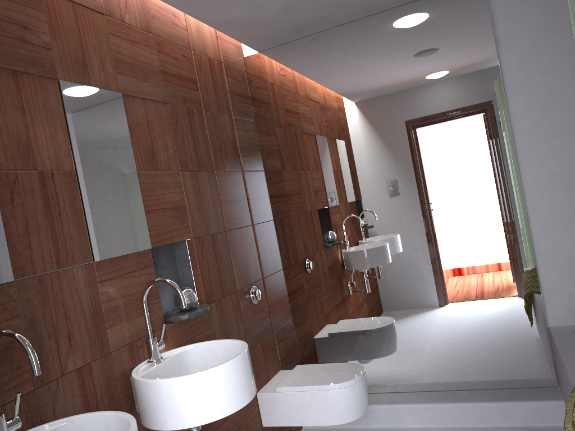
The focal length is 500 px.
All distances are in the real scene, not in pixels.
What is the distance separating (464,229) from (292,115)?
121 cm

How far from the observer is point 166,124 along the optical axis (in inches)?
89.0

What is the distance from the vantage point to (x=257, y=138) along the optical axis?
10.3ft

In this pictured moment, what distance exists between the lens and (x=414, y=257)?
9.36 ft

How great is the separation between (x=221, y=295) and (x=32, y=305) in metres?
1.07

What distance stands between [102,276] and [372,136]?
1.75 meters

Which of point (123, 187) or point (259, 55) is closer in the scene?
point (123, 187)

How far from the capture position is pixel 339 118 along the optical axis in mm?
2947

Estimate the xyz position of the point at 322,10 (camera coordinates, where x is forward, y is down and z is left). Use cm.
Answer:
(263, -109, -18)

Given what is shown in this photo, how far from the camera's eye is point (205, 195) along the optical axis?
2465 mm

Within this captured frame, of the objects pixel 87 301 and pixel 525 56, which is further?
pixel 525 56

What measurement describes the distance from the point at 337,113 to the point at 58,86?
1659mm

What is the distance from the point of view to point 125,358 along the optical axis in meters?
1.77

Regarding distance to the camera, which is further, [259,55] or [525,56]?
[259,55]

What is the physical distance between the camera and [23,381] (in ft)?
4.58

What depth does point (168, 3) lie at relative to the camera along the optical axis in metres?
2.21

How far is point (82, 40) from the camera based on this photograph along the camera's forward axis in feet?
6.06

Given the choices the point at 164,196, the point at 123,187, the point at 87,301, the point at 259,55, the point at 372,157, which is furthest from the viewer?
the point at 259,55

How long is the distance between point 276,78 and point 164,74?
0.93 meters

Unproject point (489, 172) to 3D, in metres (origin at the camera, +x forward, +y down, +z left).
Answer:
(2.67, -0.23, -1.08)

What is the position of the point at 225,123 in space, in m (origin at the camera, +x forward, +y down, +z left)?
(2.78, -0.51, 0.35)

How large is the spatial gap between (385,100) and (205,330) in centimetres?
161

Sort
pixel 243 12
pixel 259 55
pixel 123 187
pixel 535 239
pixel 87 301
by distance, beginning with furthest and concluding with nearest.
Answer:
pixel 259 55, pixel 535 239, pixel 243 12, pixel 123 187, pixel 87 301
